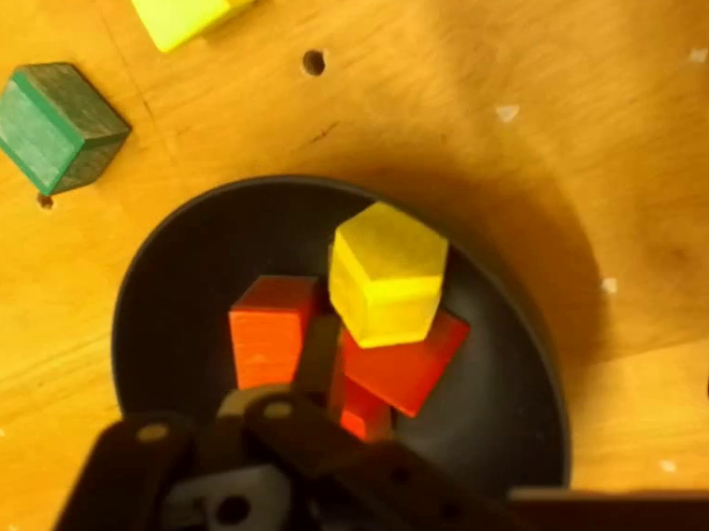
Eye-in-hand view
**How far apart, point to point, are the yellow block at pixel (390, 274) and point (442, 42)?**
About 3.4 inches

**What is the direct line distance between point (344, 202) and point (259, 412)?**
About 6.1 inches

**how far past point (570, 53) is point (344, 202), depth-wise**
About 1.3 inches

